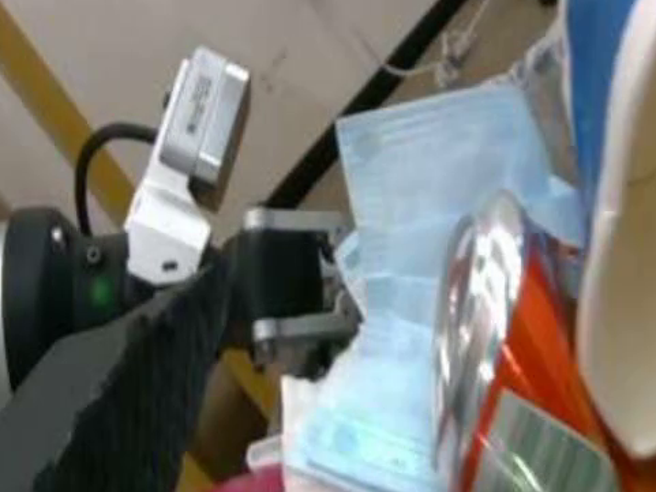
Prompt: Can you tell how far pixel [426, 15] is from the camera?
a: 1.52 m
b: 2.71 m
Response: a

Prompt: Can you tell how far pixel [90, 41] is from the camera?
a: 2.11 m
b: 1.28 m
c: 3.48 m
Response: b

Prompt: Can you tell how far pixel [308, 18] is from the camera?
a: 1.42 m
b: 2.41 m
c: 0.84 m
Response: a

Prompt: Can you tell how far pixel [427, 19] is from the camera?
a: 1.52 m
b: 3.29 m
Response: a

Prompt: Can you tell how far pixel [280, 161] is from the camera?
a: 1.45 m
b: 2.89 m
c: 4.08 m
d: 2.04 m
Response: a

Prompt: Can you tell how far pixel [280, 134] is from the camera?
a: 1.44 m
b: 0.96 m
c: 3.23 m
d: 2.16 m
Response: a

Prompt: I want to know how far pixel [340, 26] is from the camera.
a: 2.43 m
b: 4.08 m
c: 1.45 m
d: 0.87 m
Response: c

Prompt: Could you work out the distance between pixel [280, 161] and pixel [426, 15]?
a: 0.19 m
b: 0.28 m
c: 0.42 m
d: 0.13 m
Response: c

